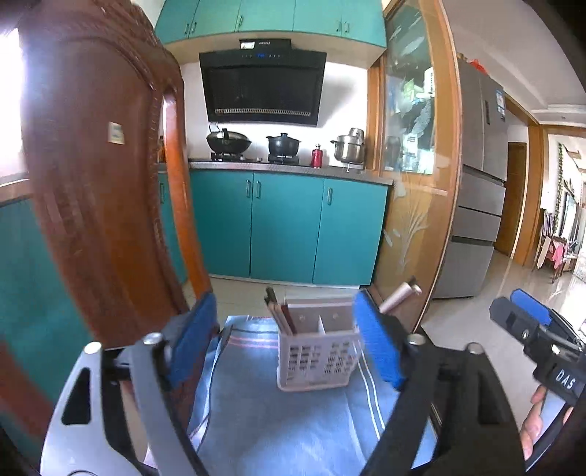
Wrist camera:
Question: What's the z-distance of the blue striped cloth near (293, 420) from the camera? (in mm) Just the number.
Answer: 262

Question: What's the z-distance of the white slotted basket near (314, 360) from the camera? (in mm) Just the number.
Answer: 294

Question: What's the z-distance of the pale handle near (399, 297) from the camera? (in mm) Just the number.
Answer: 243

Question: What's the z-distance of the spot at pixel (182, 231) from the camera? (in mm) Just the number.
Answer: 338

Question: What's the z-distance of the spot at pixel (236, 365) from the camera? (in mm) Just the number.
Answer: 368

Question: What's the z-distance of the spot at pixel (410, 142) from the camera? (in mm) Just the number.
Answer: 1054

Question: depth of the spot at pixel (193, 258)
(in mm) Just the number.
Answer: 357

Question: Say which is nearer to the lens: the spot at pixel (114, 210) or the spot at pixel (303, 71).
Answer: spot at pixel (114, 210)

